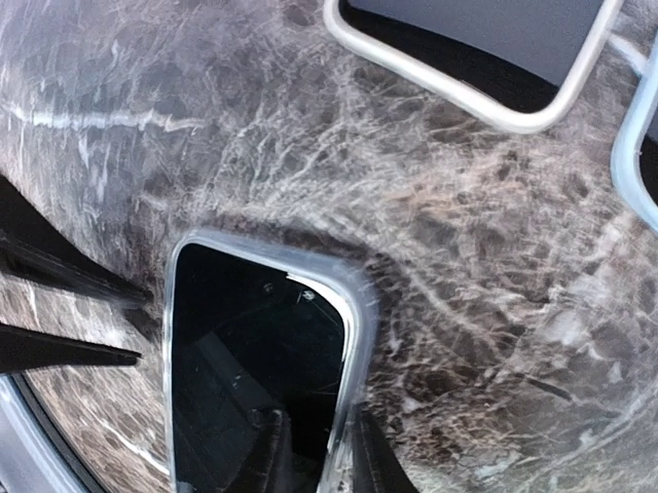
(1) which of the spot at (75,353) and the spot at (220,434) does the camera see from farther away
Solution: spot at (220,434)
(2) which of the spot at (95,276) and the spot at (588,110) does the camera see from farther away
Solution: spot at (95,276)
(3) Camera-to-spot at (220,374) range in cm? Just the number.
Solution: 11.6
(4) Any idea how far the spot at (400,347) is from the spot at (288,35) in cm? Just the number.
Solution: 10.8
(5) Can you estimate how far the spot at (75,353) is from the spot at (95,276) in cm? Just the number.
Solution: 2.9
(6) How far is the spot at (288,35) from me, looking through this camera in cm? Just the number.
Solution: 10.6
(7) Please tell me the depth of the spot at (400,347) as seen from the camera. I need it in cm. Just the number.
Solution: 9.9
